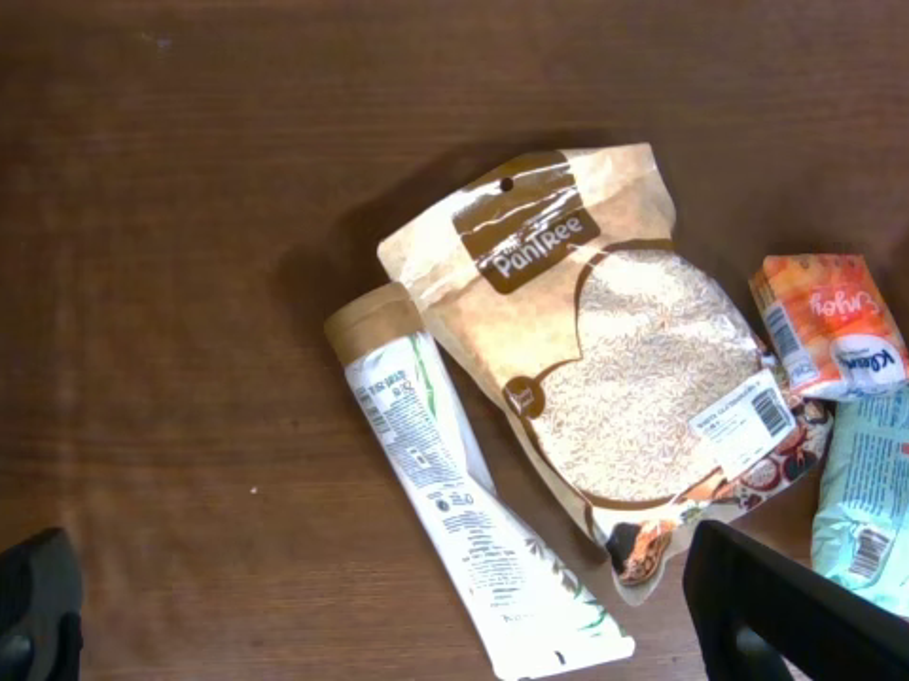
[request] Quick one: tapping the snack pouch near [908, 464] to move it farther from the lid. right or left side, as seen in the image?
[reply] left
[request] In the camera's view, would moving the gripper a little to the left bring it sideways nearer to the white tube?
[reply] no
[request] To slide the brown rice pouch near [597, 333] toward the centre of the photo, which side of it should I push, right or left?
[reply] right
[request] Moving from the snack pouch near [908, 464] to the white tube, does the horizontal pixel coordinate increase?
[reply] no
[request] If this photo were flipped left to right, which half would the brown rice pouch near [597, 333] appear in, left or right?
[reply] left
